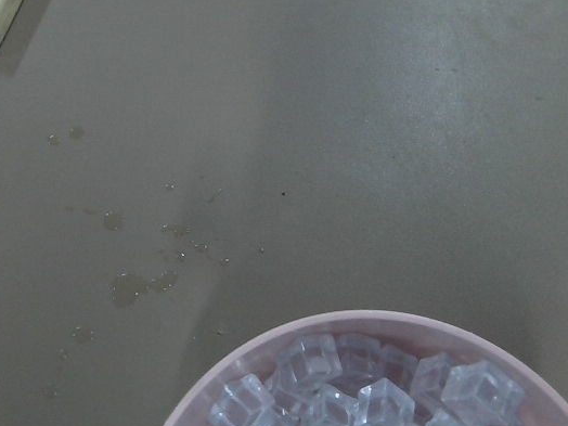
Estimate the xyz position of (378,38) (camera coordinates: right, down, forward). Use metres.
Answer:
(0.064, -0.118, 0.343)

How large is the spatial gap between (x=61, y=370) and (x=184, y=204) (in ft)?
0.425

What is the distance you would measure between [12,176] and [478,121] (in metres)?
0.312

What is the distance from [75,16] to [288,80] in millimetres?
162

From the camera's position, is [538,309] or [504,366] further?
[538,309]

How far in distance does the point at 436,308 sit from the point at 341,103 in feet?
0.472

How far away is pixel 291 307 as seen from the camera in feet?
1.016

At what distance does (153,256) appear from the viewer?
320 mm

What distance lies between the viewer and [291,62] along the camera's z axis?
1.123ft

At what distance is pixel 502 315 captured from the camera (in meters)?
0.304

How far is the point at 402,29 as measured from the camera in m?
0.344

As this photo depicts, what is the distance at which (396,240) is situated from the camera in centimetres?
31.6

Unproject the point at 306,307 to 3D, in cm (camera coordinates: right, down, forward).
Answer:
(1.4, 5.8, 30.9)

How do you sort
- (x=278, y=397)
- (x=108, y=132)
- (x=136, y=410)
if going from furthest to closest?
(x=108, y=132), (x=136, y=410), (x=278, y=397)

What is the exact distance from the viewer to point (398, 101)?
0.333 m

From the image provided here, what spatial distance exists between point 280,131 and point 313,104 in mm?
29

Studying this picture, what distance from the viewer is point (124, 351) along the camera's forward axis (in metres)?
0.308

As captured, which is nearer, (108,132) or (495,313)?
(495,313)

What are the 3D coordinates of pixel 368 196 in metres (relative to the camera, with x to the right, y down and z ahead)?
(0.053, -0.010, 0.322)

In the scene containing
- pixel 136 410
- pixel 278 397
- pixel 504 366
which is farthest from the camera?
pixel 136 410

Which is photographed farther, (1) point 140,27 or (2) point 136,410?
(1) point 140,27

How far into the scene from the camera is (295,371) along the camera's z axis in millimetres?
243

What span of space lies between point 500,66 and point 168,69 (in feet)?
0.726
